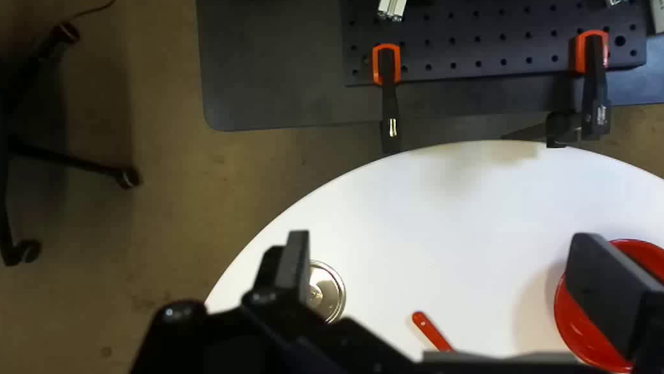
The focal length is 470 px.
**Question:** Along the camera's depth axis, how much farther is pixel column 57, row 174 than the fork @ column 429, row 329? Answer in cm.
**Answer:** About 106 centimeters further away.

**Question:** For this image, determine the depth of pixel column 130, row 228. Answer in cm.
**Answer:** Pixel column 130, row 228 sits about 166 centimeters away.

**Question:** camera to pixel column 86, row 96 distance pls
Answer in cm.
**Answer:** The depth is 165 centimeters.

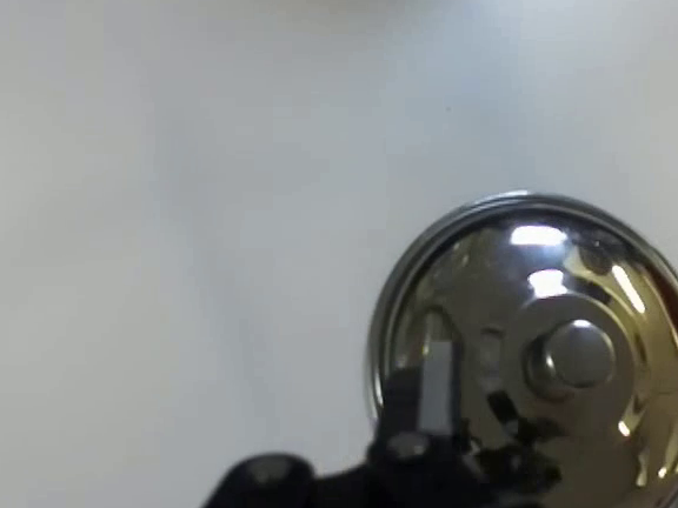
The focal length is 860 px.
**Question:** For this image, determine the depth of the lid @ column 579, row 354. Answer in cm.
**Answer:** The lid @ column 579, row 354 sits about 19 centimeters away.

**Question:** camera to pixel column 268, row 187 distance pls
Answer in cm.
**Answer:** The depth is 22 centimeters.

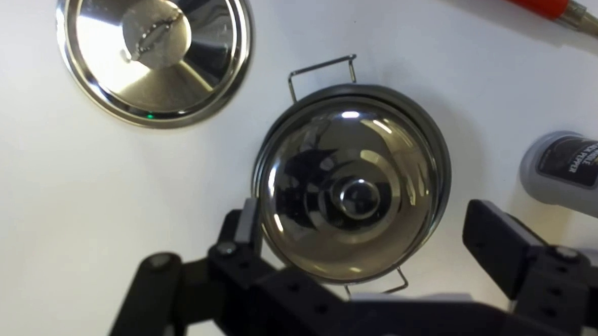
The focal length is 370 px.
**Question:** For this image, determine the depth of pixel column 11, row 197. Answer in cm.
**Answer:** Pixel column 11, row 197 sits about 22 centimeters away.

**Question:** camera to the lid @ column 348, row 190 distance pls
Answer in cm.
**Answer:** The depth is 17 centimeters.

